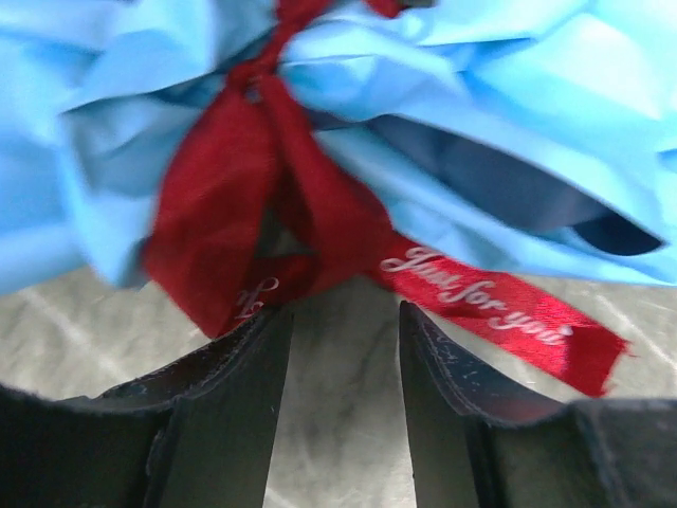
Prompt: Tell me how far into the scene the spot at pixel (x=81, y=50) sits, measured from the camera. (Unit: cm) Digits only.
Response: 11.7

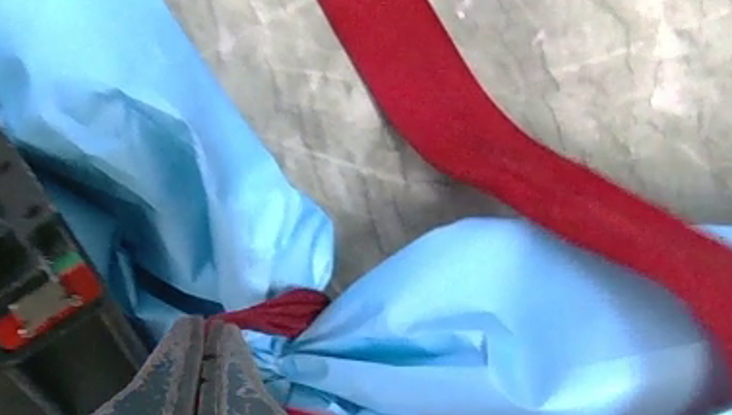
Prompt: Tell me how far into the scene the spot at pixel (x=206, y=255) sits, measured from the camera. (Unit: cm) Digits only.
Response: 17.8

